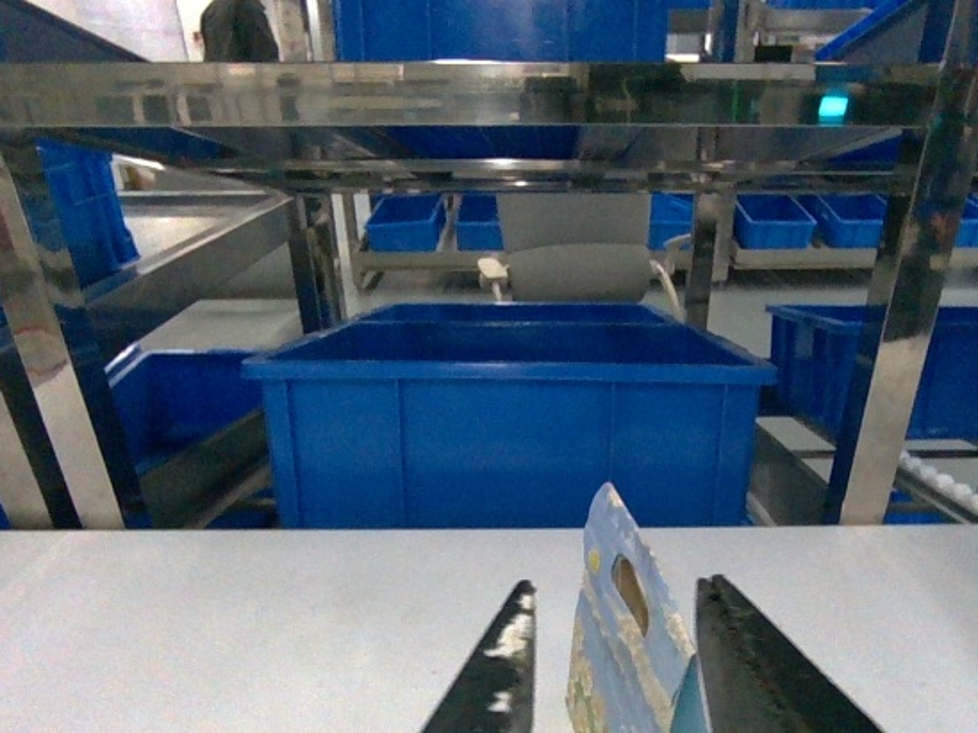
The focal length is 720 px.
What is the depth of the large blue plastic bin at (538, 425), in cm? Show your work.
True size: about 43.9 cm
Endpoints: (268, 425), (754, 425)
Apparent size = 754 - 268 = 486 px
Depth = focal length * true size / apparent size = 720 * 43.9 / 486 = 65.0 cm
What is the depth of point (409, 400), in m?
0.64
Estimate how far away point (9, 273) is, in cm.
51.3
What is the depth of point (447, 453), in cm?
65.6
